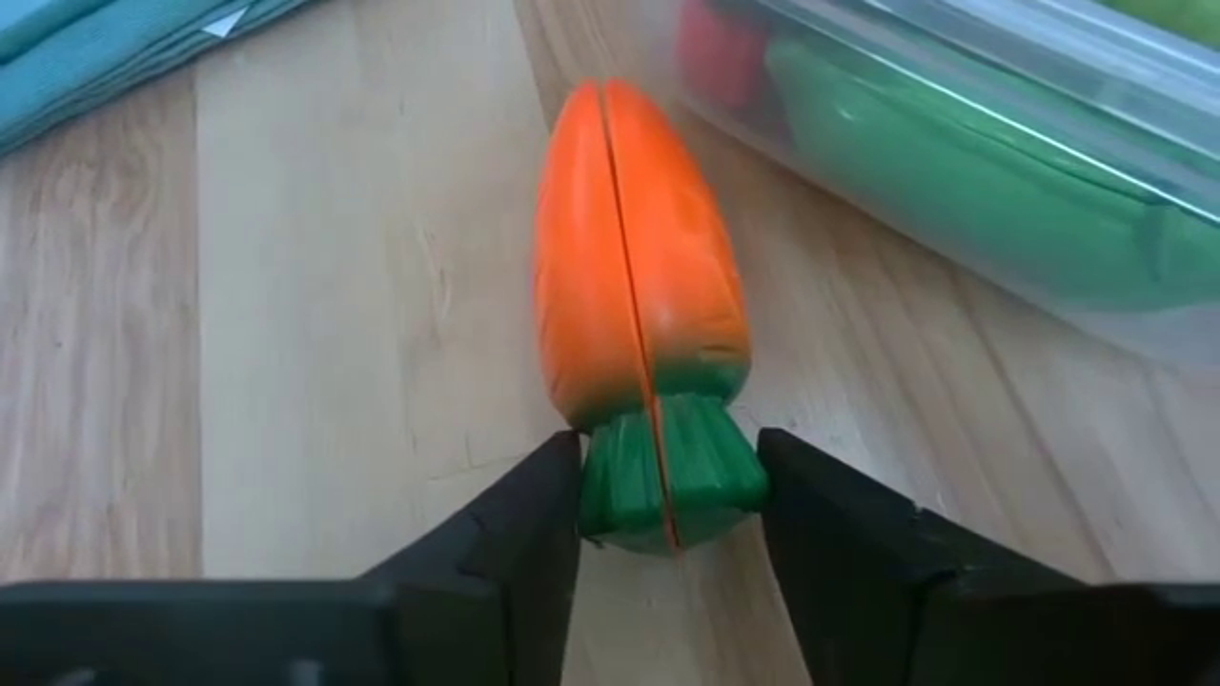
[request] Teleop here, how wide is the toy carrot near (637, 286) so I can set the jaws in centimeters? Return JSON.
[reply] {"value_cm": 3.4}
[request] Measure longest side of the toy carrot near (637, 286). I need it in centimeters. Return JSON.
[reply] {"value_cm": 8.0}
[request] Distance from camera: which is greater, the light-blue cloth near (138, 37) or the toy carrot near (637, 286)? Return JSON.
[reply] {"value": "light-blue cloth"}
